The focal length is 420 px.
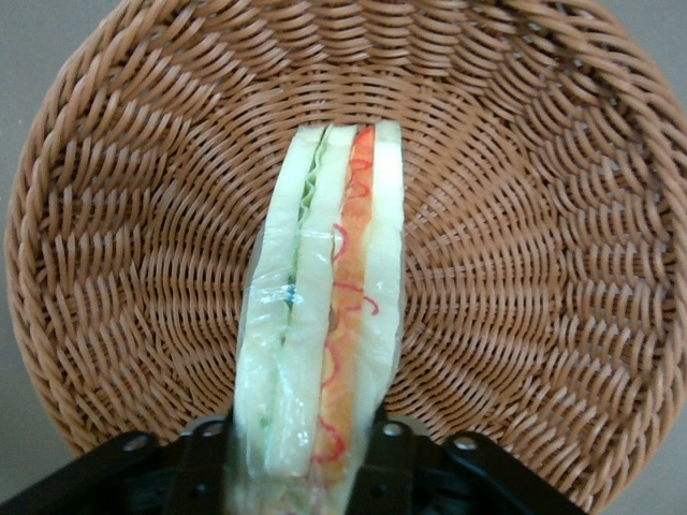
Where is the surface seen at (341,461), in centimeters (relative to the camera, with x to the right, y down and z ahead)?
(-0.1, 5.7, 11.9)

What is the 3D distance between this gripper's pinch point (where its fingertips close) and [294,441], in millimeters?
44

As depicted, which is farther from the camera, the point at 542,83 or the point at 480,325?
the point at 480,325

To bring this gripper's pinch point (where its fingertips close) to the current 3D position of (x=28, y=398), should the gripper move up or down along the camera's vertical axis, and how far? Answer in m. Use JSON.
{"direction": "down", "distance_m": 0.030}

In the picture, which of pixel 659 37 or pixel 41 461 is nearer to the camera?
pixel 659 37

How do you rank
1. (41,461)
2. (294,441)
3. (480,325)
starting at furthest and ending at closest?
1. (41,461)
2. (480,325)
3. (294,441)

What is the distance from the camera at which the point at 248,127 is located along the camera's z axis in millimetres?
199

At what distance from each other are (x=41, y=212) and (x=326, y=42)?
0.463 feet

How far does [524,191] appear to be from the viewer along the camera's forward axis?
202 millimetres

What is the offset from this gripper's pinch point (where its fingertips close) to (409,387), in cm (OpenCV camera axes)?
(4.6, 1.5, 6.3)

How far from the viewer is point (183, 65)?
174 mm

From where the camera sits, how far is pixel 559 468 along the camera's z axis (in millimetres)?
196

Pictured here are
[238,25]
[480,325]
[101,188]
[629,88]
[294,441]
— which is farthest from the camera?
[480,325]

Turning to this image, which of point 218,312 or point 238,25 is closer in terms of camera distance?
point 238,25

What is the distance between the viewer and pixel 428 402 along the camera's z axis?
0.228 m

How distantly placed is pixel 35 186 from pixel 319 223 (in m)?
0.119

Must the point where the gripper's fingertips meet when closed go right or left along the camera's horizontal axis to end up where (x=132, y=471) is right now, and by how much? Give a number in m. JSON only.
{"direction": "left", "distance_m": 0.041}

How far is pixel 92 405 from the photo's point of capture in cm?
19.9

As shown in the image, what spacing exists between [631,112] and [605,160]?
0.88 inches

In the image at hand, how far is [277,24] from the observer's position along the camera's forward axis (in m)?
0.171

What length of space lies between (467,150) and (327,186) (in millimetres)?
85

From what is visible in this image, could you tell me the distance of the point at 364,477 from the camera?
90 mm

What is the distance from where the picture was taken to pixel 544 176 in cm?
20.0

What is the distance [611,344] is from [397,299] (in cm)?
12.3

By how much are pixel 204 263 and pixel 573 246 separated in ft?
0.610

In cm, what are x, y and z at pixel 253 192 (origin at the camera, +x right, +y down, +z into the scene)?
(-4.6, -3.5, 20.6)

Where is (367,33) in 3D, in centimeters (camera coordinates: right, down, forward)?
(0.9, -9.9, 17.9)
